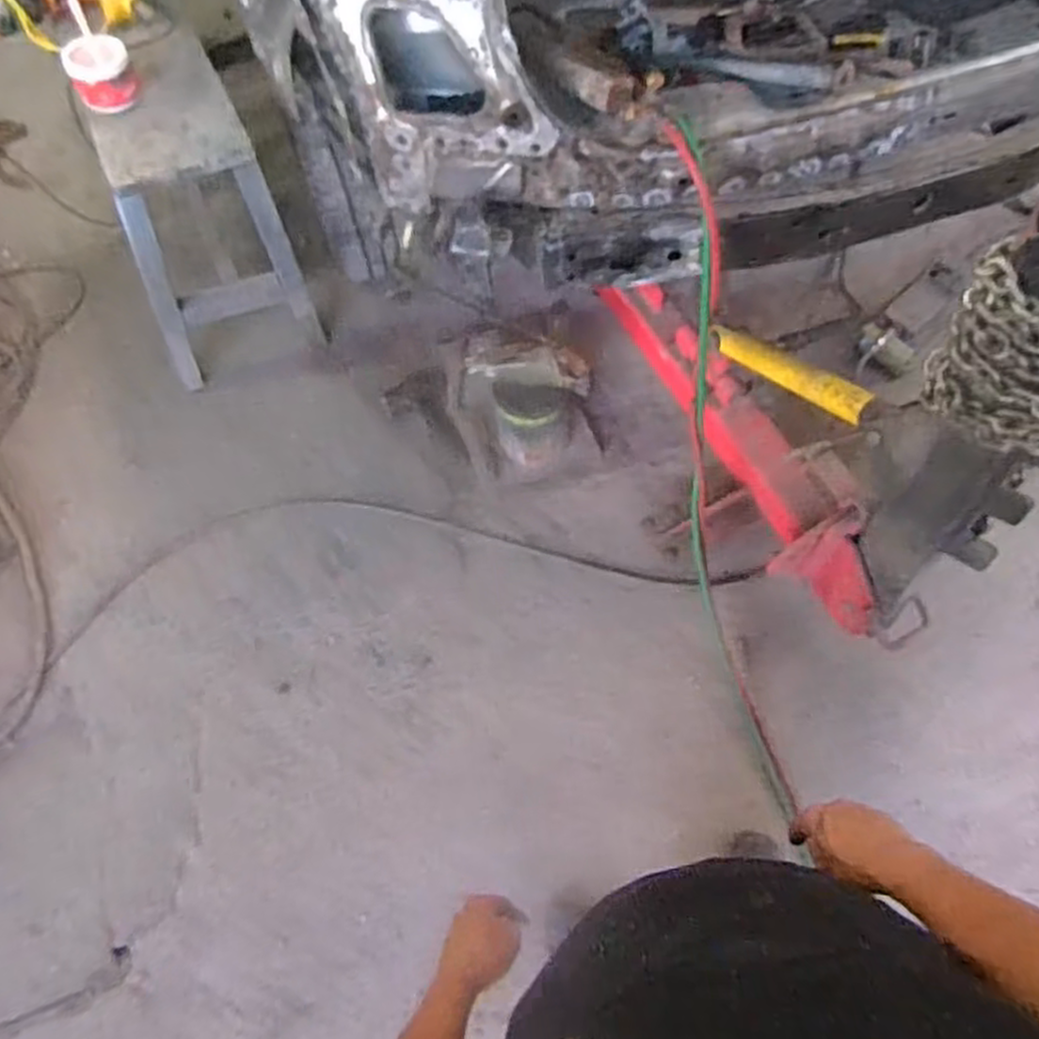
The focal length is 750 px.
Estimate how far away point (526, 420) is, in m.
1.556
